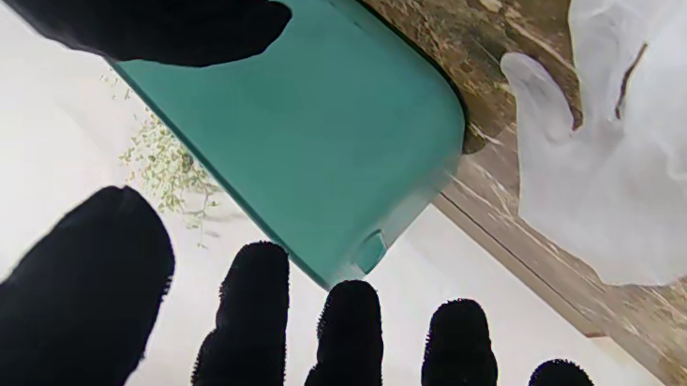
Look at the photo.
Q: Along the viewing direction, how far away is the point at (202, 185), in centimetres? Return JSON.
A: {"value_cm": 72.0}
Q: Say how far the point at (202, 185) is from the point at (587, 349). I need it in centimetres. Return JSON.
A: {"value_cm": 52.0}
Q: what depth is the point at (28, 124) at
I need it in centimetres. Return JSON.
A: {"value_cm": 82.4}
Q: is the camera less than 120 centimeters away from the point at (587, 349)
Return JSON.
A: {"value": true}
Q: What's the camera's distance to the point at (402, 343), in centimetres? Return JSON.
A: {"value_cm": 59.9}
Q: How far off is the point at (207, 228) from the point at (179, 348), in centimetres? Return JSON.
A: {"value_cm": 16.8}
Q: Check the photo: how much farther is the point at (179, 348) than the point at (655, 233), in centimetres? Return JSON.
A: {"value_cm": 42.2}
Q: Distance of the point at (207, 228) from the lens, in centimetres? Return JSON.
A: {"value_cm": 70.2}
